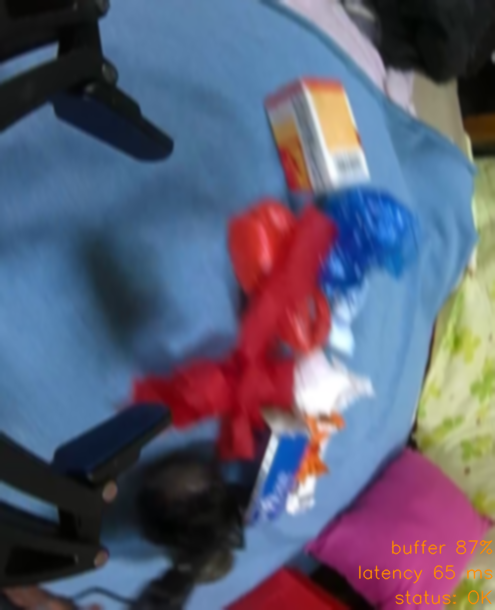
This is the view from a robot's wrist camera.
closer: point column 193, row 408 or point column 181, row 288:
point column 193, row 408
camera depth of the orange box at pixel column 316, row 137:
16.0 cm
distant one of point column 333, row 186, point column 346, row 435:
point column 346, row 435
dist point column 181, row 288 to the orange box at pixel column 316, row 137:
13.2 cm
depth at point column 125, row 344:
15.3 cm
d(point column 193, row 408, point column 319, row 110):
20.2 cm
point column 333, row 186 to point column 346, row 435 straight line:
29.1 cm
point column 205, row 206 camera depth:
17.2 cm
